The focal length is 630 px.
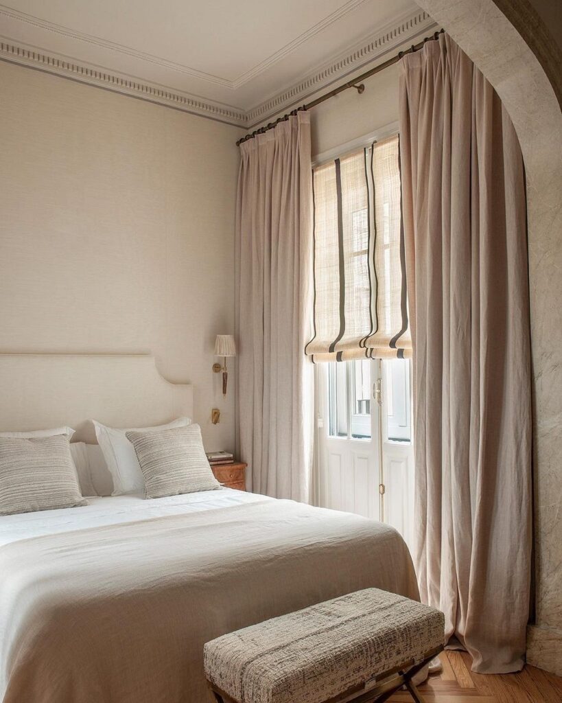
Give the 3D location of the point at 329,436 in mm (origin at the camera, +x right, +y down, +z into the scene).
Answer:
(323, 574, 4211)

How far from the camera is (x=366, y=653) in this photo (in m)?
1.98

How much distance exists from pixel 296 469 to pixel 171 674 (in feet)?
7.43

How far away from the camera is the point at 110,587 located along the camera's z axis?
2.04 meters

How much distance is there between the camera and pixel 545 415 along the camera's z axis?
2.81 meters

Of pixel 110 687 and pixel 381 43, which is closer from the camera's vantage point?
pixel 110 687

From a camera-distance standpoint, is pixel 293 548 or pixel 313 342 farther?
pixel 313 342

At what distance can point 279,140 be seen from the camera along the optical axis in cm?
443

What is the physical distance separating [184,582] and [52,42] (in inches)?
132

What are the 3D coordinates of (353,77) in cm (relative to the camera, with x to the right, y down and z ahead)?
(46, -174, 397)

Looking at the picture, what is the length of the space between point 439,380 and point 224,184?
2492 millimetres

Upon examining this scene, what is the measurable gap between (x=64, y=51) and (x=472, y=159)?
2640mm

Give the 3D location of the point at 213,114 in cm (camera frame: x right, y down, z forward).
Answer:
(-51, -179, 473)

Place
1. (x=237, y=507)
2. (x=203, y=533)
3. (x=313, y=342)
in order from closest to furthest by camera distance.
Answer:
(x=203, y=533), (x=237, y=507), (x=313, y=342)

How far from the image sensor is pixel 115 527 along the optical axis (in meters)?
2.79

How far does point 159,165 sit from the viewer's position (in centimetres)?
447

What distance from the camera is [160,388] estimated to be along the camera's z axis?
14.2 ft

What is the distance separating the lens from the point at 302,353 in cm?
420

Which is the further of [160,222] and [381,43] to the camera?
[160,222]

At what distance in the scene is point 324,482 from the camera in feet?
13.8

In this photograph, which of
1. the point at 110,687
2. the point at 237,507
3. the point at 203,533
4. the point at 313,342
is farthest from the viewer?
the point at 313,342

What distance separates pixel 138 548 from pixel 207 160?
3.18m

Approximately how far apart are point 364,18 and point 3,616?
345 cm
